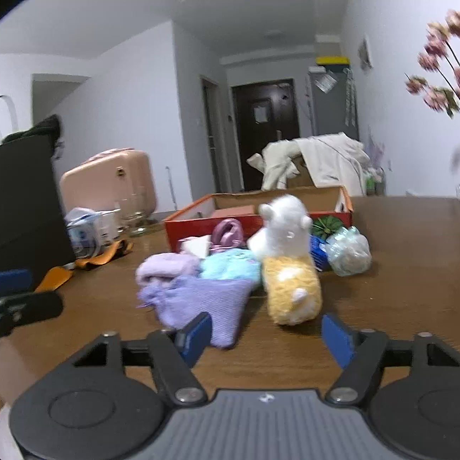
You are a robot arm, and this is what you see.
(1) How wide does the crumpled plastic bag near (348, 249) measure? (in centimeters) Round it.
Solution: 6 centimetres, roughly.
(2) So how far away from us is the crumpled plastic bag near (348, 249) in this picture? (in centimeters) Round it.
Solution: Somewhere near 34 centimetres.
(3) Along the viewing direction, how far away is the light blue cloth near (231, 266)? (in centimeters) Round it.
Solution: Its depth is about 34 centimetres.
